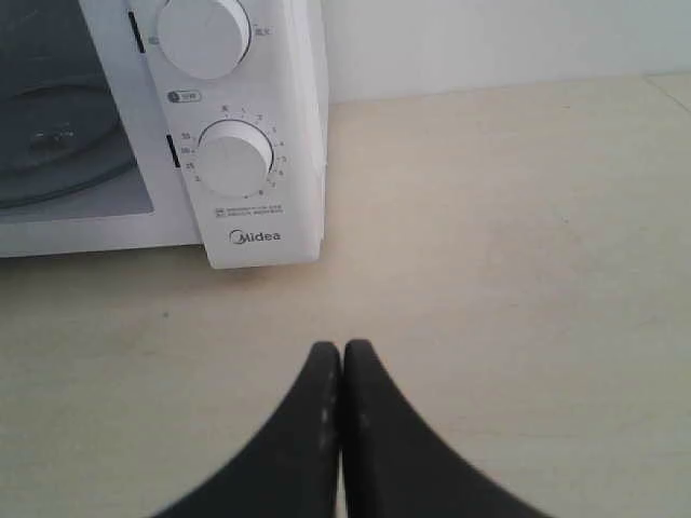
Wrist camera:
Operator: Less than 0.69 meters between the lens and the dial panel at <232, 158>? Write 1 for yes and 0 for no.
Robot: 1
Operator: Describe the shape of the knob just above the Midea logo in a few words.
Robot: Round, like a short cylinder
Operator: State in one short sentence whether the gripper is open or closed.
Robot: The gripper is closed.
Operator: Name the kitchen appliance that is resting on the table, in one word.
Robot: Microwave
